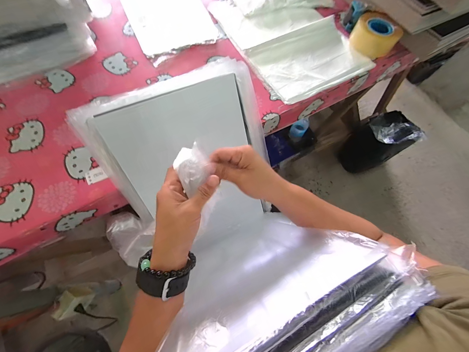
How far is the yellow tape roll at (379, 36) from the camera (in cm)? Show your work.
Edges: (385, 16), (359, 53)
Actual span ≈ 13.3 cm
Span in the image = sqrt((385 - 359)^2 + (53 - 16)^2) = 45 px
Focal length ≈ 210 px
Distance = focal length * actual span / span in the image = 210 * 13.3 / 45 = 62.1 cm
